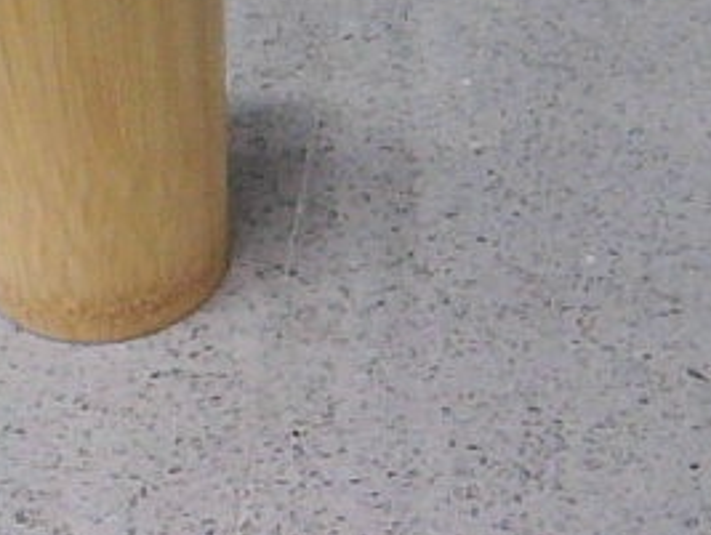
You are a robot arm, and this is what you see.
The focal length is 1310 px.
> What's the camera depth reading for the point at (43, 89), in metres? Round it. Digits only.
0.31
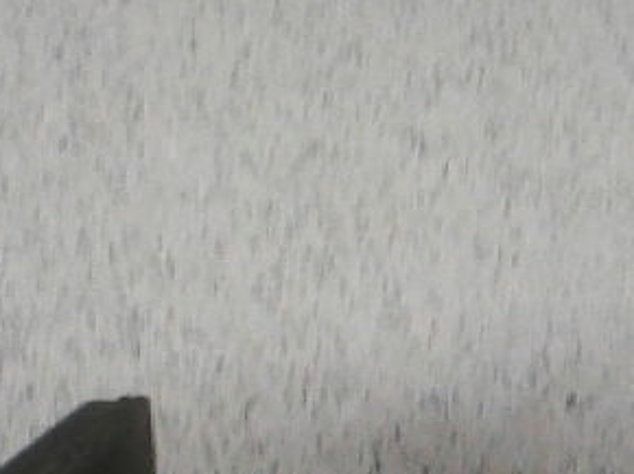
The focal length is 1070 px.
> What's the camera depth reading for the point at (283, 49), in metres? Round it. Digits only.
0.30
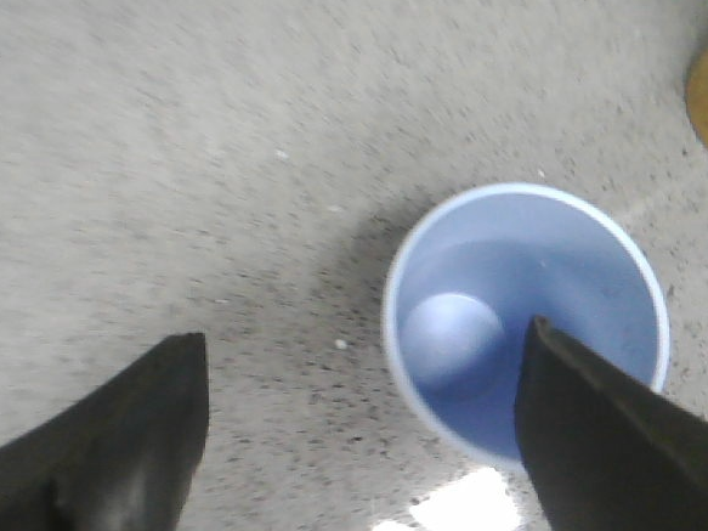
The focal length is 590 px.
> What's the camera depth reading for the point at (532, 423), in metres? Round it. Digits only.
0.11
